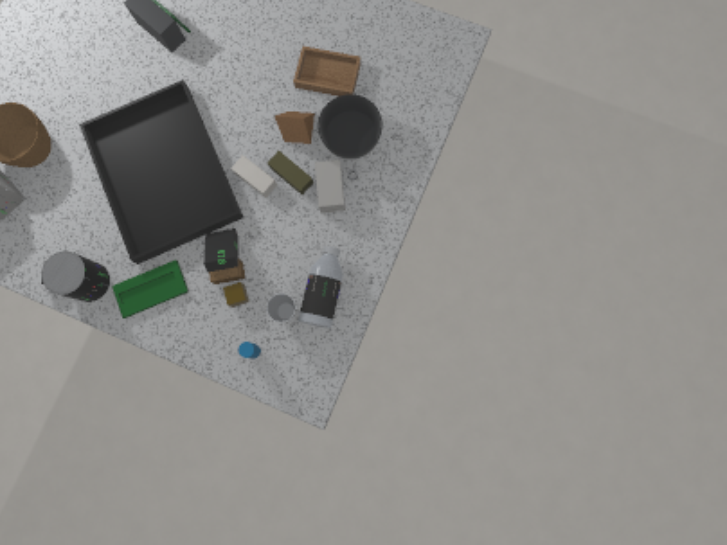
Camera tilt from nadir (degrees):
10
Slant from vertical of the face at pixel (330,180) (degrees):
89
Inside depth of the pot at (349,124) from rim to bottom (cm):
4.7
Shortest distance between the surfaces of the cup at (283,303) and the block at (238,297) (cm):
4.6
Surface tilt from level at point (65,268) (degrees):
0
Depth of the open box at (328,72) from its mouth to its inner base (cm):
2.1
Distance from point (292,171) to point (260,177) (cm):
6.0
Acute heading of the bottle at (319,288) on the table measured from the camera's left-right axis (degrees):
78
